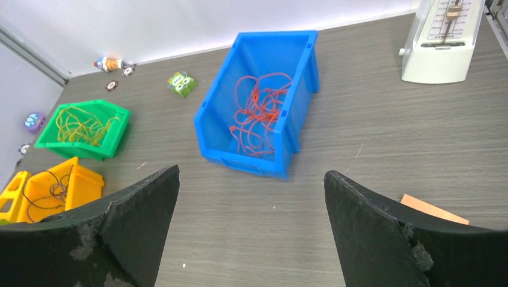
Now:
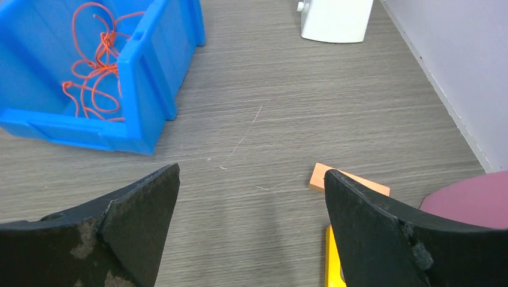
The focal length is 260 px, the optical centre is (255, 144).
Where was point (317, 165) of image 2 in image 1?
[405, 195]
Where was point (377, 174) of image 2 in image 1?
[461, 208]
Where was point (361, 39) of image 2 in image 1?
[463, 79]
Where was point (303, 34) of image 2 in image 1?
[403, 78]
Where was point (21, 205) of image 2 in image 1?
[214, 202]
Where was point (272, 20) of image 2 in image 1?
[376, 63]
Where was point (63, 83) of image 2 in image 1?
[230, 127]
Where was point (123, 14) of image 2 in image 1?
[262, 74]
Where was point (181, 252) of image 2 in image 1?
[305, 243]
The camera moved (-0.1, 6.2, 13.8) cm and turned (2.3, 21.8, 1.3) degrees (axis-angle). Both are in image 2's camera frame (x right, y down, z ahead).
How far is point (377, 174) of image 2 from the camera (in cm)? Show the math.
In image 1: (461, 208)
Lens distortion: small
With the camera's turn undone = (461, 208) rotated by (-2.3, -21.8, -1.3) degrees = (335, 204)
Disparity in x = 335 - 377 = -42 px
Pixels from centre = 335 - 255 = 80 px
Depth = (focal length · move right - pixels from centre · move ahead) / disparity = (260 · (-0.1) - 80 · 13.8) / (-42) = (-26 - 1104) / (-42) = -1130 / (-42) = 26.9 cm
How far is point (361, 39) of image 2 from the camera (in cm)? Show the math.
In image 1: (463, 79)
Lens distortion: small
With the camera's turn undone = (463, 79) rotated by (-2.3, -21.8, -1.3) degrees = (332, 98)
Disparity in y = 98 - 39 = 59 px
Pixels from centre = 98 - 144 = -46 px
Depth = (focal length · move down - pixels from centre · move ahead) / disparity = (260 · 6.2 - (-46) · 13.8) / 59 = (1612 - (-634.8)) / 59 = 2246.8 / 59 = 38.1 cm
